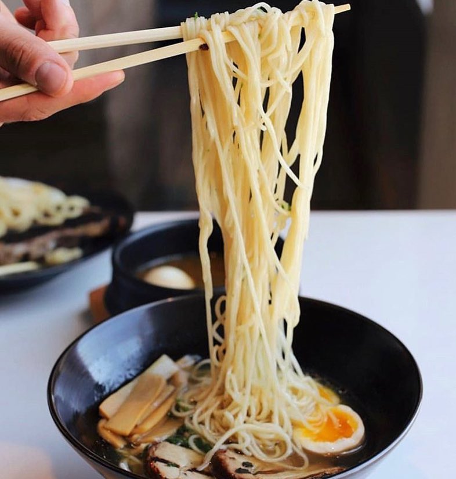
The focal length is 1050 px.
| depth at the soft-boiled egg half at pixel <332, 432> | 24.1in |
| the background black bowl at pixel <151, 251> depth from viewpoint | 32.1in |
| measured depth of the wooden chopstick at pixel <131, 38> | 22.5in |
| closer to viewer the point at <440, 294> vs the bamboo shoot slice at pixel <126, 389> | the bamboo shoot slice at pixel <126, 389> |
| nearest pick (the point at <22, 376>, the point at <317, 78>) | the point at <317, 78> |
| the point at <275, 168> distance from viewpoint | 24.1in |
